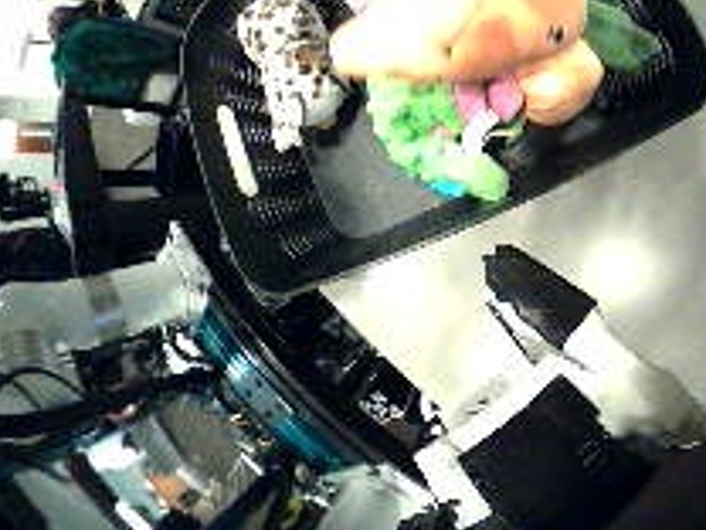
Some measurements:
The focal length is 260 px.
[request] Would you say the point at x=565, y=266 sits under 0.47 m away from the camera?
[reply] yes
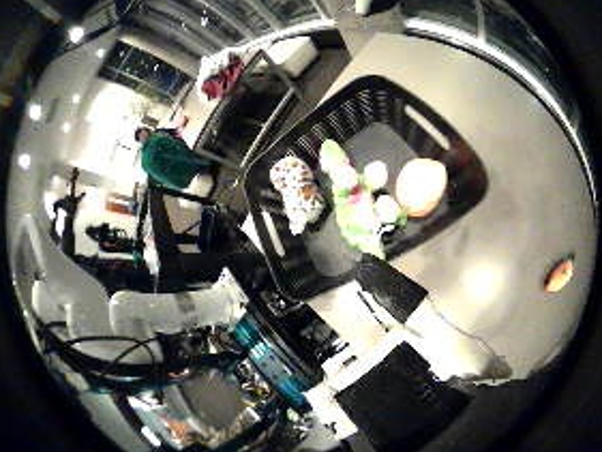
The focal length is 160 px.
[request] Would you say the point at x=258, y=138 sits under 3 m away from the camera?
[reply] yes
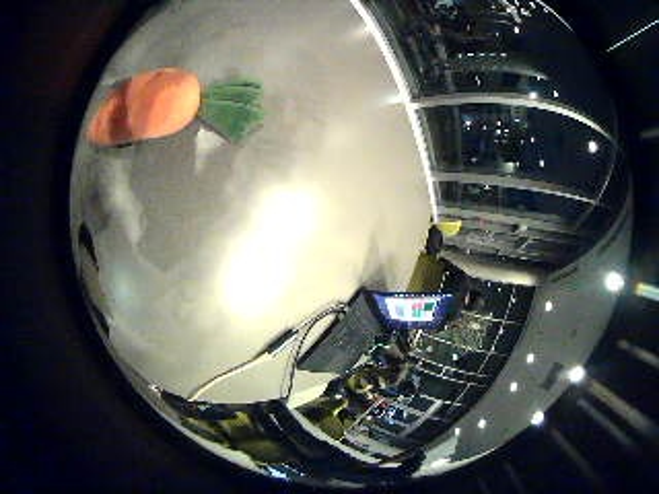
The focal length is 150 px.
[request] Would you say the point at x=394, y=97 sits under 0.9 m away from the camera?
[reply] yes
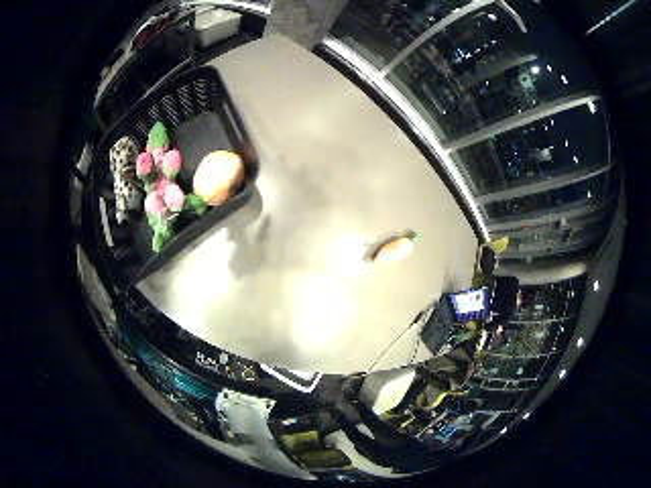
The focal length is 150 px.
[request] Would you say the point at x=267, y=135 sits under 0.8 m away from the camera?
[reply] yes
